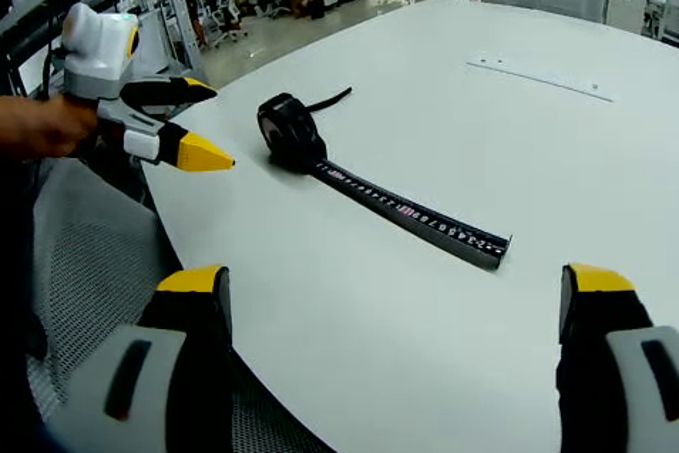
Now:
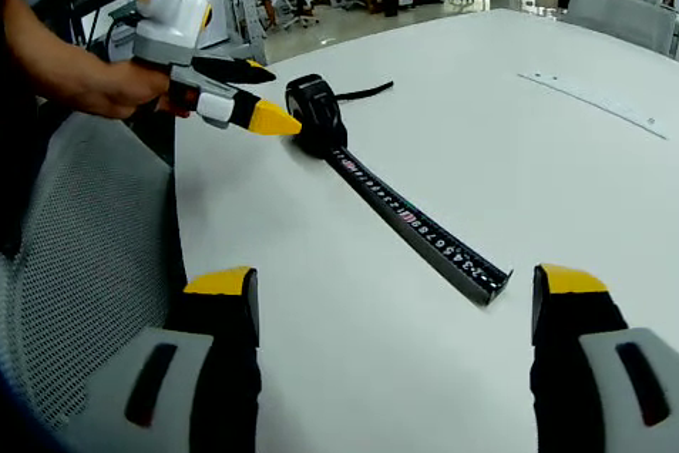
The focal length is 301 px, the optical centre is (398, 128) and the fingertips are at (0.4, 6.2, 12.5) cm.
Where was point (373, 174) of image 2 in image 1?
[362, 179]
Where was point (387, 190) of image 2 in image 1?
[380, 190]
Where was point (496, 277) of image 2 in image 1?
[498, 244]
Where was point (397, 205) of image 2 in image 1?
[394, 203]
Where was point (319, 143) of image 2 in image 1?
[301, 159]
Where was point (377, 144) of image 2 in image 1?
[355, 150]
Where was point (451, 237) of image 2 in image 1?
[450, 219]
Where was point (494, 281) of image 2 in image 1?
[498, 247]
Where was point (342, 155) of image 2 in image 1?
[326, 167]
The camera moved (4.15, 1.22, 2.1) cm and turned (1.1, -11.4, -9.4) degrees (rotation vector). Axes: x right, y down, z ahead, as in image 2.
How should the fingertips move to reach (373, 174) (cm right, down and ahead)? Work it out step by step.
Same point in image 1: (362, 179)
Lens distortion: small
Corrected for the turn = (362, 179) rotated by (-1.1, 11.4, 9.4) degrees = (414, 183)
Shift in x = 414 − 373 = 41 px
Pixels from centre = 414 − 398 = 16 px
Depth = (focal length × move right − pixels from centre × move ahead) / shift = (301 × 4.15 − 16 × 2.1) / 41 = (1249.15 − 33.6) / 41 = 1215.55 / 41 = 29.6 cm
Right of the camera = (x − centre x) × depth / focal length = (373 − 398) × 29.6 / 301 = -2.5 cm
Down from the camera = (y − centre y) × depth / focal length = (174 − 128) × 29.6 / 301 = 4.5 cm
Offset = (right, down, depth) − fingertips = (-2.5, 4.5, 29.6) − (0.4, 6.2, 12.5) = (-2.9, -1.7, 17.1) cm
Between the fingers? no
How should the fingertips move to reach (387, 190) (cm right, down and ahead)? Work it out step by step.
Same point in image 1: (380, 190)
Lens distortion: small
Corrected for the turn = (380, 190) rotated by (-1.1, 11.4, 9.4) degrees = (429, 197)
Shift in x = 429 − 387 = 42 px
Pixels from centre = 429 − 398 = 31 px
Depth = (focal length × move right − pixels from centre × move ahead) / shift = (301 × 4.15 − 31 × 2.1) / 42 = (1249.15 − 65.1) / 42 = 1184.05 / 42 = 28.2 cm
Right of the camera = (x − centre x) × depth / focal length = (387 − 398) × 28.2 / 301 = -1.0 cm
Down from the camera = (y − centre y) × depth / focal length = (190 − 128) × 28.2 / 301 = 5.8 cm
Offset = (right, down, depth) − fingertips = (-1.0, 5.8, 28.2) − (0.4, 6.2, 12.5) = (-1.4, -0.4, 15.7) cm
Between the fingers? no
